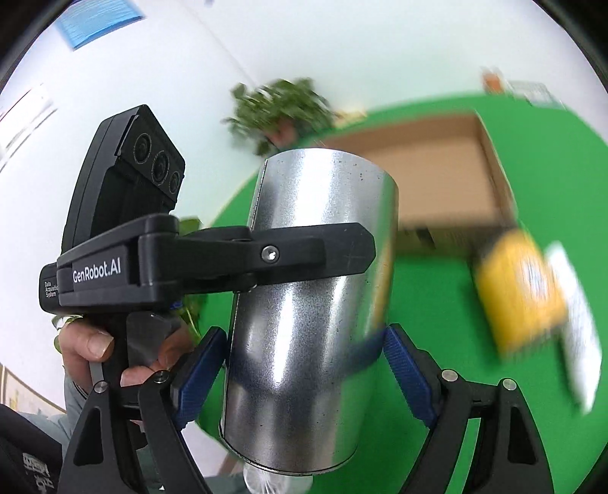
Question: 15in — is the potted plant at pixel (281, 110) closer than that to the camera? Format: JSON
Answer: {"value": false}

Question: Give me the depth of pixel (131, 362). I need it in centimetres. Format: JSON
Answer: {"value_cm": 11.0}

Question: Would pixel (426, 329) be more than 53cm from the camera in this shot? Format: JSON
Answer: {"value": false}

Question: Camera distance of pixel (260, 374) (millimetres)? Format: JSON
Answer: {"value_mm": 93}

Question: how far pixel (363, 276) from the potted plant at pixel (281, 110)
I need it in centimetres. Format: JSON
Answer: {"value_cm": 100.4}

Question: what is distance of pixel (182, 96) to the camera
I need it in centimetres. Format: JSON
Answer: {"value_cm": 70.7}

